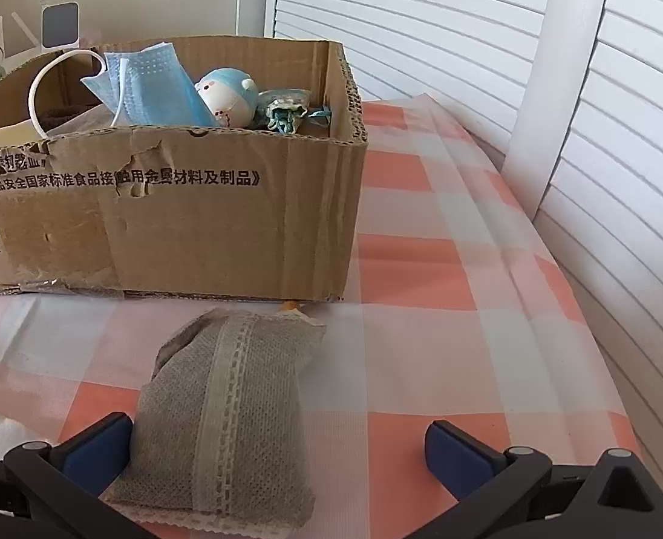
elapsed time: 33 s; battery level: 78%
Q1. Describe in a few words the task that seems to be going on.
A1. Picking up a small grey bag

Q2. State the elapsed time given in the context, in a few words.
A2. 33 seconds

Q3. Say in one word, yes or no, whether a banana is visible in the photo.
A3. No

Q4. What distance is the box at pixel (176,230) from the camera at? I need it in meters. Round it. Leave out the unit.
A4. 0.16

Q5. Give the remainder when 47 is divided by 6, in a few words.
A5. The remainder is 5

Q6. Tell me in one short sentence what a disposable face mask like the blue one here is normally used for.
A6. It is worn over the nose and mouth to help block germs and dust.

